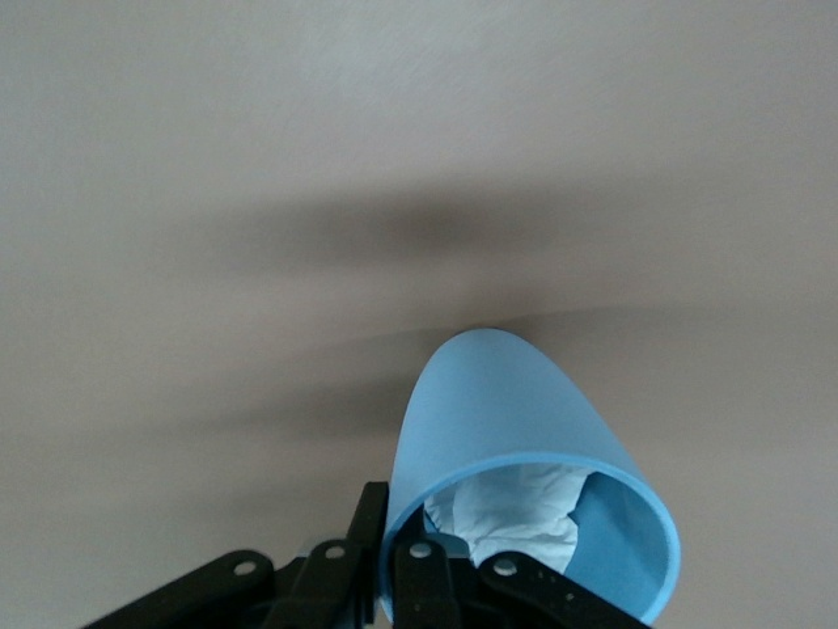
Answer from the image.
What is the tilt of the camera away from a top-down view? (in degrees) Approx. 21 deg.
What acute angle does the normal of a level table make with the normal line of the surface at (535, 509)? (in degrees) Approx. 34 deg.
